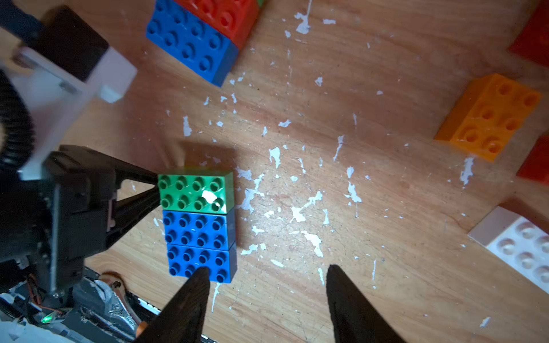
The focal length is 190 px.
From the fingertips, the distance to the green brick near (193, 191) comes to 0.101 m.
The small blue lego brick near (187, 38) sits 0.162 m from the gripper's fingertips.
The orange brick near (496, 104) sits 0.131 m from the camera.
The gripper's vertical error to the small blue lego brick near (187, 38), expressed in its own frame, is 0.104 m up.
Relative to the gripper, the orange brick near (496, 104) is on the right.
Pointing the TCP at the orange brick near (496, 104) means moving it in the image up.
